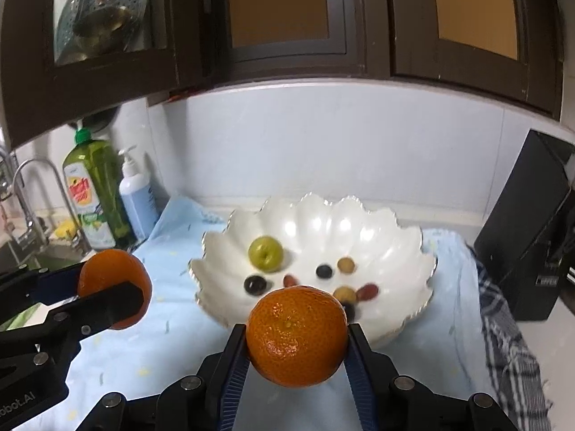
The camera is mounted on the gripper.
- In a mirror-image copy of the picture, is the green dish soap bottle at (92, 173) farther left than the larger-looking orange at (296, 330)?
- No.
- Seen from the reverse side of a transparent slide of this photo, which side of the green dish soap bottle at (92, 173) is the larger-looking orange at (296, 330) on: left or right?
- Left.
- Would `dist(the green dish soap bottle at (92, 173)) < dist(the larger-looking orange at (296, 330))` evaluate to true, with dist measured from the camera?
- No.
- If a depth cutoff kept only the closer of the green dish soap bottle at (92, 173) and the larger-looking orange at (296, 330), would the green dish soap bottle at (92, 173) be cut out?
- Yes.
